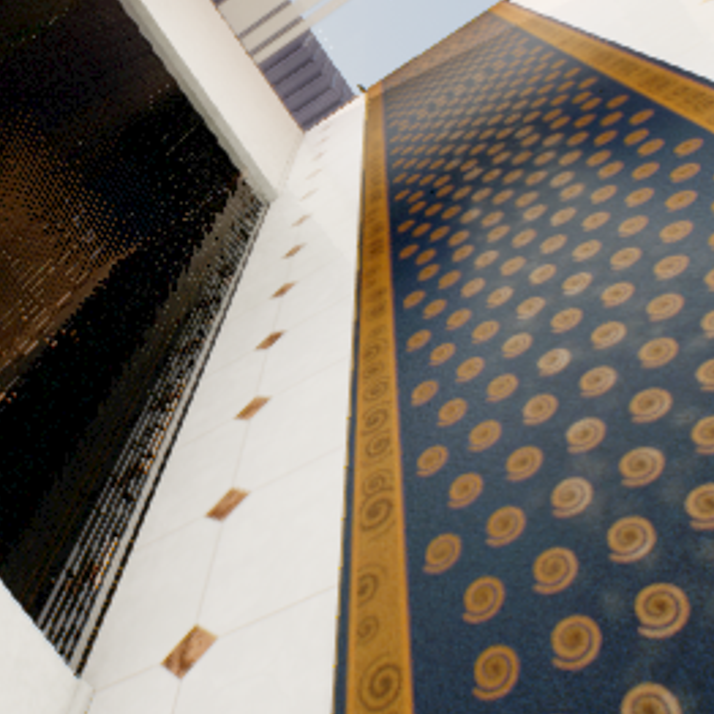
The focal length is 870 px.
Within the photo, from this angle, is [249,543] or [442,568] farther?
[249,543]

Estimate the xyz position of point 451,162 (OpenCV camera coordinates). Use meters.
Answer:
(0.56, -1.28, 5.69)

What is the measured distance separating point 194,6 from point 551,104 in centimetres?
543

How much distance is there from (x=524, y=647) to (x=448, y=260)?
2.41 meters

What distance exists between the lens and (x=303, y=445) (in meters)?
3.53

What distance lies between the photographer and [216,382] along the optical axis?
4.74 metres

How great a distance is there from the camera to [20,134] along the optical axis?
4537 mm

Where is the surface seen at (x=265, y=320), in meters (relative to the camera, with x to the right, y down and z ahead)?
(-0.56, -0.24, 5.18)

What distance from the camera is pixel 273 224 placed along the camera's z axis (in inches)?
288

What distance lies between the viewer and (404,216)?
5.27 m

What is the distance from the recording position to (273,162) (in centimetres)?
880

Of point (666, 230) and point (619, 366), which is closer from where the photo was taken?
point (619, 366)

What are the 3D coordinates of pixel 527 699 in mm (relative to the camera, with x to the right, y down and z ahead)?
(306, 655, 1999)

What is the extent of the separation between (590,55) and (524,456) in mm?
4064

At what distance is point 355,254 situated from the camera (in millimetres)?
5233

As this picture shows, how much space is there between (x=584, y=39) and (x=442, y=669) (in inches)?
209

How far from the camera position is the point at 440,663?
2.20 metres

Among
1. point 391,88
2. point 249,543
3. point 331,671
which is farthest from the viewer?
point 391,88

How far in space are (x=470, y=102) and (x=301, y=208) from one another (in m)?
1.57

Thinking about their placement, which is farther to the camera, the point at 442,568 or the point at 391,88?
the point at 391,88

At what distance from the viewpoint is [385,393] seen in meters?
3.48

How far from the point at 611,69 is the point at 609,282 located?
103 inches

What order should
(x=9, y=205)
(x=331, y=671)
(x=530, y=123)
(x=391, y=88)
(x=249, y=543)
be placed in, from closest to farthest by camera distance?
1. (x=331, y=671)
2. (x=249, y=543)
3. (x=9, y=205)
4. (x=530, y=123)
5. (x=391, y=88)
